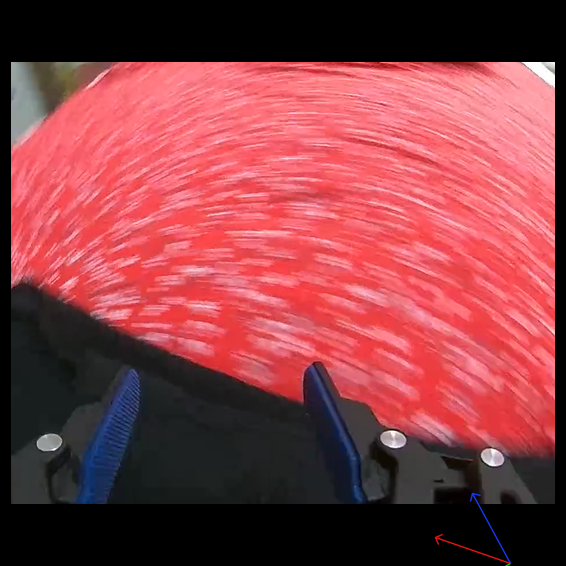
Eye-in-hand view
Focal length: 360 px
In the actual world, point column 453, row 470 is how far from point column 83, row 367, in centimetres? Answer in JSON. {"estimate_cm": 21.8}
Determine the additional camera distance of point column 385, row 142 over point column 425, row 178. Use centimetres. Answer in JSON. {"estimate_cm": 5.8}
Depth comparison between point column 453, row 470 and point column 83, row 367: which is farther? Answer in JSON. {"estimate": "point column 83, row 367"}
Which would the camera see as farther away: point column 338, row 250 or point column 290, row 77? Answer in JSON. {"estimate": "point column 290, row 77"}
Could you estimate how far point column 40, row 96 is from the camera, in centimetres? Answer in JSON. {"estimate_cm": 141.8}
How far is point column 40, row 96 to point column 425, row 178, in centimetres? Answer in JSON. {"estimate_cm": 201.8}
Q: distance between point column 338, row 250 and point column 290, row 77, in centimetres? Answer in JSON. {"estimate_cm": 48.9}
